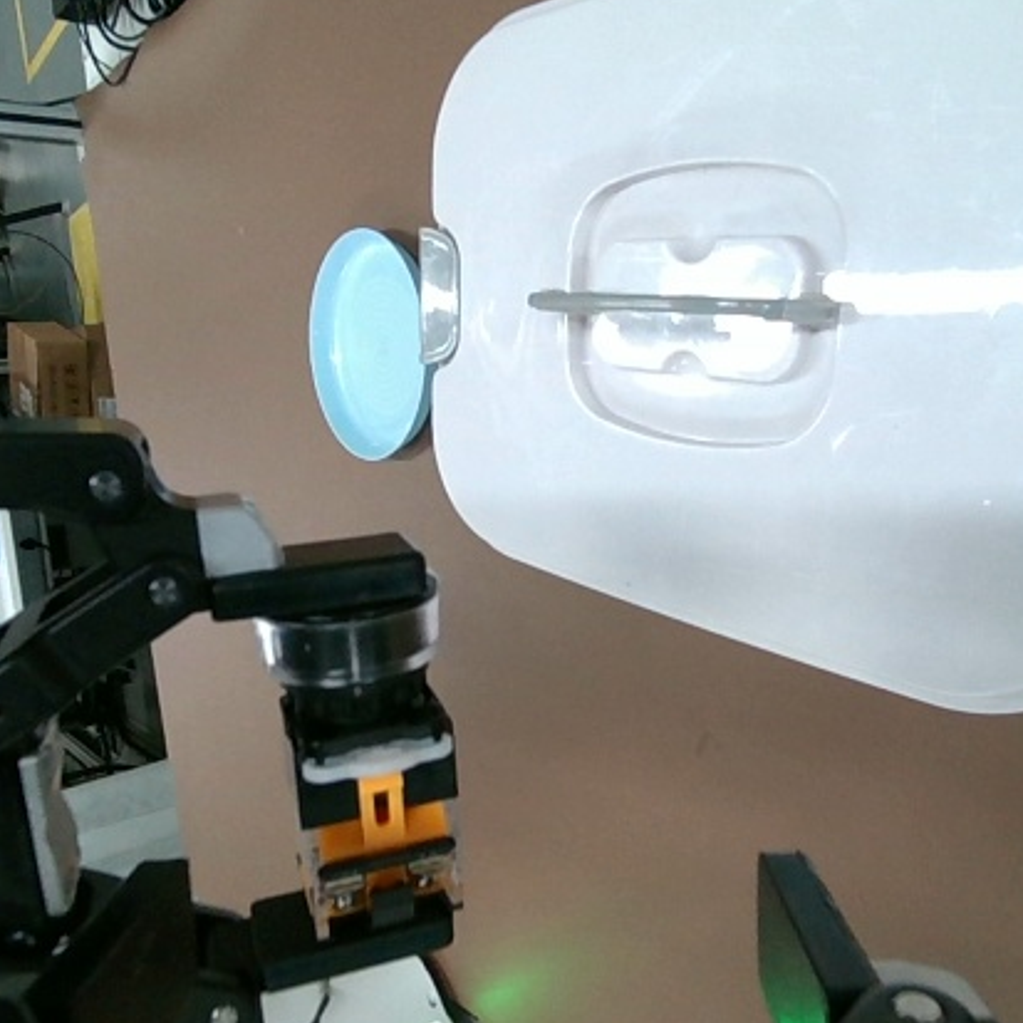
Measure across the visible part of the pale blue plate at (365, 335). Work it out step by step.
Physical size ≈ 18.6 cm
Edge pixels: (354, 232), (381, 456)
Apparent size = √((381 - 354)² + (456 - 232)²) = 226 px
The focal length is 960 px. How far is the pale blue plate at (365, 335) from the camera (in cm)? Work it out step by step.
Depth = focal length × physical size / apparent size = 960 × 18.6 / 226 = 79.0 cm
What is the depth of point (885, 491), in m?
0.302
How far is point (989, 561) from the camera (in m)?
0.279
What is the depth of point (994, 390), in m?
0.270
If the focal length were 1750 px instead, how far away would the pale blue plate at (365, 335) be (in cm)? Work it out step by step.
Depth = focal length × physical size / apparent size = 1750 × 18.6 / 226 = 144.0 cm
